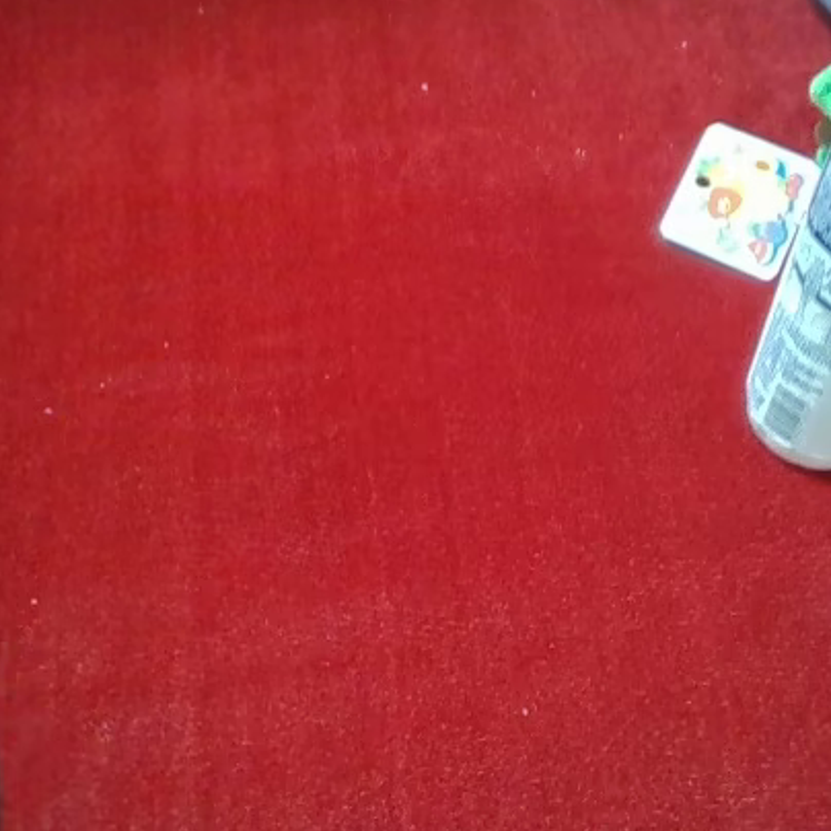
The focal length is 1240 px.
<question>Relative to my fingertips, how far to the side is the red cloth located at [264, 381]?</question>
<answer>left by 7.2 centimetres</answer>
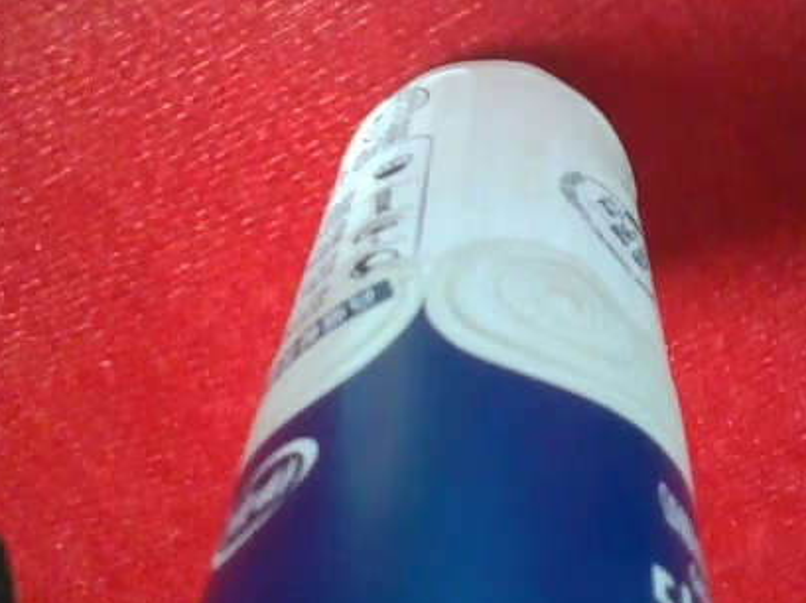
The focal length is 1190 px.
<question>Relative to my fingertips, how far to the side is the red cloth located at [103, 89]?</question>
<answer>left by 6.7 centimetres</answer>
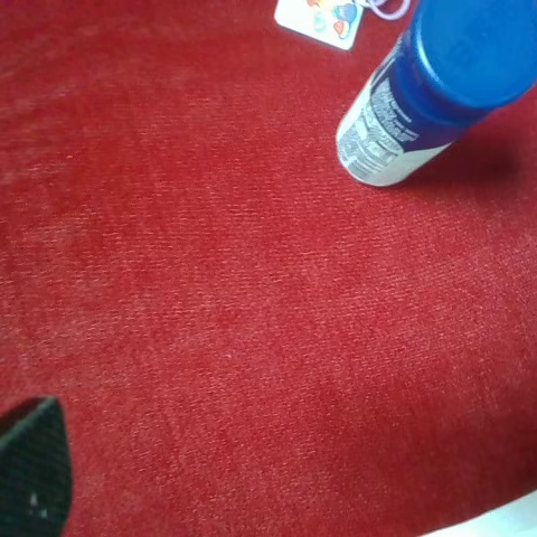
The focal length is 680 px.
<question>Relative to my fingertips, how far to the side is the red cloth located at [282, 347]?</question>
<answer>left by 2.5 centimetres</answer>
